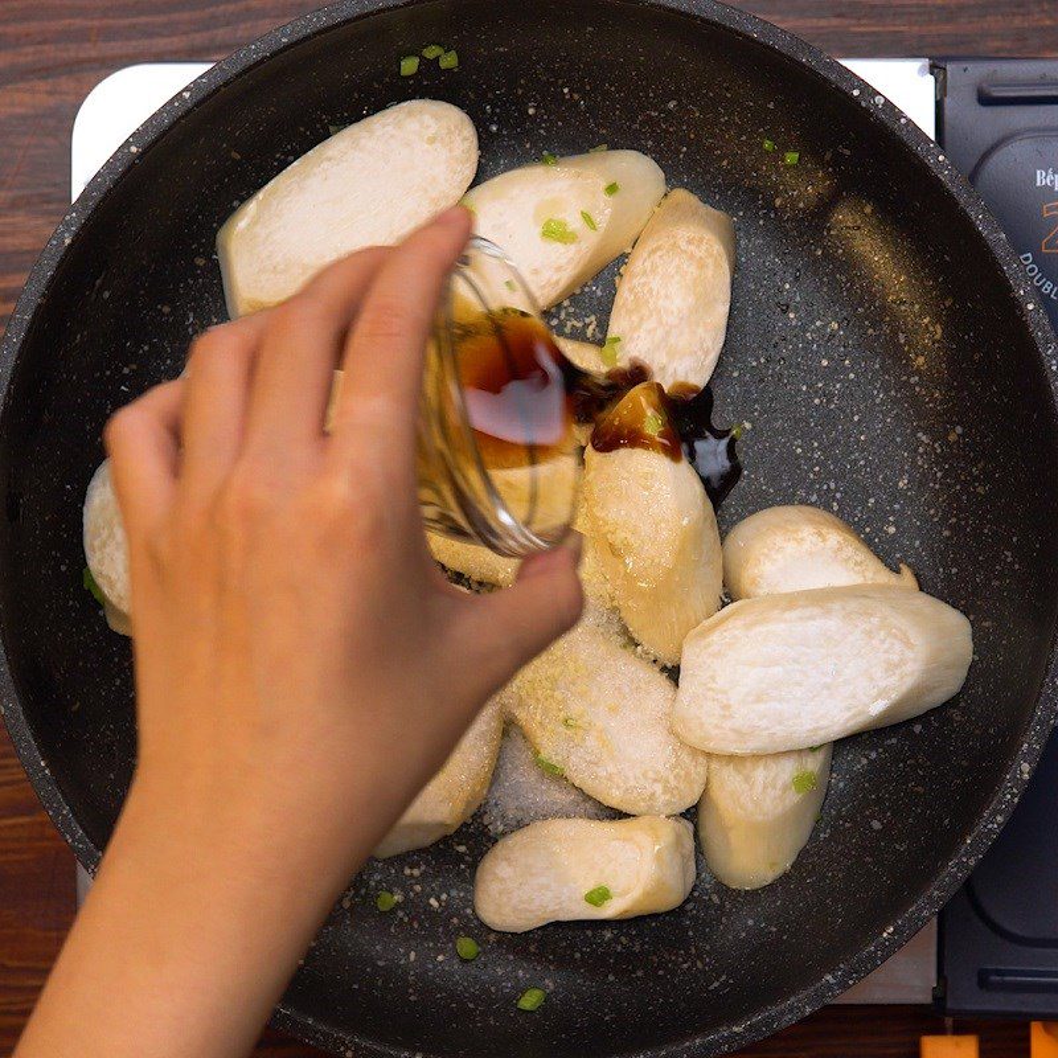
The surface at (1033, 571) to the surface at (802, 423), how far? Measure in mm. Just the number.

73

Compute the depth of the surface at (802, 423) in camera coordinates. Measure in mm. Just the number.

453

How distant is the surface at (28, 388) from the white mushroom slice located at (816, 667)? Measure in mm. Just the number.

205

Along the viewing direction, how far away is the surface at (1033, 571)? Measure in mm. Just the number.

422

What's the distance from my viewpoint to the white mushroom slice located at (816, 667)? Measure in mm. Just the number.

416

